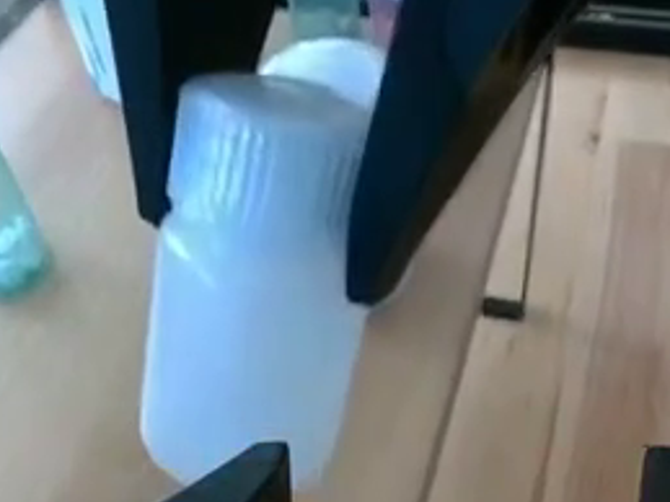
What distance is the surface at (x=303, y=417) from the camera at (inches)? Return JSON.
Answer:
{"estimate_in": 4.9}
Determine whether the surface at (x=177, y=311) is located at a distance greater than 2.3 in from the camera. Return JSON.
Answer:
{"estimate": true}
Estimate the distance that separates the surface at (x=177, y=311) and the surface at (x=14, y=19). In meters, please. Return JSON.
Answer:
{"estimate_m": 2.374}
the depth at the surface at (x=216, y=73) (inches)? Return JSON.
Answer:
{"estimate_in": 4.9}
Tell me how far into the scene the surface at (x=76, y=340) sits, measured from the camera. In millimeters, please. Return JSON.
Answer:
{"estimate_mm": 219}
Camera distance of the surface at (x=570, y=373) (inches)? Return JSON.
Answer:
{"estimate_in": 14.7}
